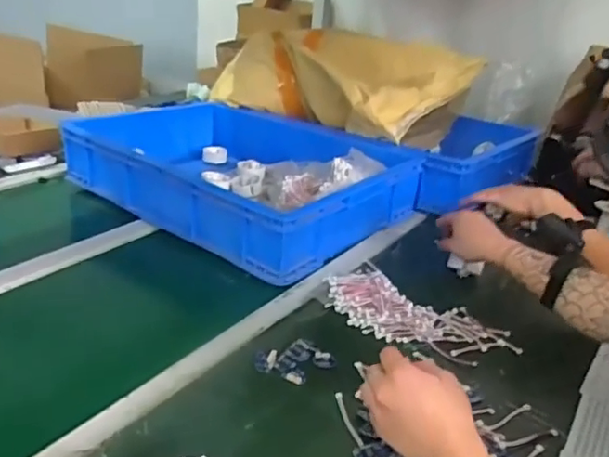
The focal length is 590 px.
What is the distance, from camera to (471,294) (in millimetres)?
1009

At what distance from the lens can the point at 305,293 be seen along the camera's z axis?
0.84 metres

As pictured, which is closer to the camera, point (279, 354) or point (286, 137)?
point (279, 354)

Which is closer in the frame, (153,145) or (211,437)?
(211,437)

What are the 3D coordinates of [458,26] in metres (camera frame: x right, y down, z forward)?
(0.518, -0.681, 1.996)

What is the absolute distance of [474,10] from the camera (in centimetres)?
189.8

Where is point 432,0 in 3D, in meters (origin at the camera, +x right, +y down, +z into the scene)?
(0.432, -0.771, 2.003)

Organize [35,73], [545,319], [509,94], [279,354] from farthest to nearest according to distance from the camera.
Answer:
[35,73] > [509,94] > [545,319] > [279,354]

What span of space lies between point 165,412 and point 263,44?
3.237 ft

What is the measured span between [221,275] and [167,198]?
0.22 metres

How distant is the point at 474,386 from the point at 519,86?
3.819ft

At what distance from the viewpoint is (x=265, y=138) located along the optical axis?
54.61 inches

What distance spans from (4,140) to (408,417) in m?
1.11

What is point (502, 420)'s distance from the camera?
683mm

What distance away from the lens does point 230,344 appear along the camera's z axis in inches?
28.02

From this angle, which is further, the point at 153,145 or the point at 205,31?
the point at 205,31

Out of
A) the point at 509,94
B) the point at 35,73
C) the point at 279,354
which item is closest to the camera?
the point at 279,354

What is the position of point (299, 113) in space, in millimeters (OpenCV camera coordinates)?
(-12, -264, 1365)

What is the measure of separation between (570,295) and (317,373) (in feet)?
1.15

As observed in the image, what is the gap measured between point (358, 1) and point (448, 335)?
5.330 feet

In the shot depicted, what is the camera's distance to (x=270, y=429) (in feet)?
2.02

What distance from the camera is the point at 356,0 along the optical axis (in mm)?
2118

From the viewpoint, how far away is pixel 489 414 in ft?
2.24
